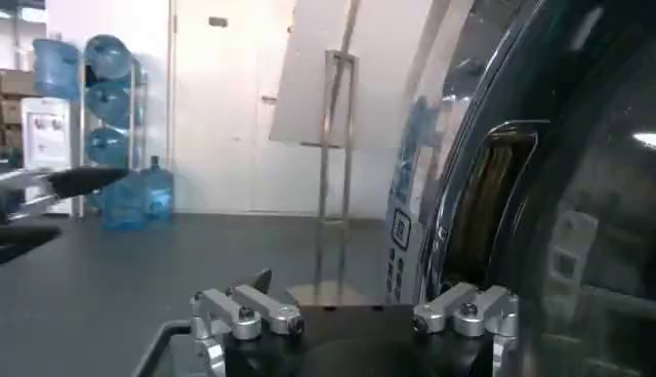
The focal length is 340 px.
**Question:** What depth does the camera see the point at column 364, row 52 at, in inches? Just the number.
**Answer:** 55.3

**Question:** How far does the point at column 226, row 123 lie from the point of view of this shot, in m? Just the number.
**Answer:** 3.073

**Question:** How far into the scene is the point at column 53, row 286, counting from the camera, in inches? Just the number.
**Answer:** 58.8

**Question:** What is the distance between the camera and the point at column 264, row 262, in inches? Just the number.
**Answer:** 77.6

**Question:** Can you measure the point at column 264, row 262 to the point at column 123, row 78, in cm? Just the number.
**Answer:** 183.6

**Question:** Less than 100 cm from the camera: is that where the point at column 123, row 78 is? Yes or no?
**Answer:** no

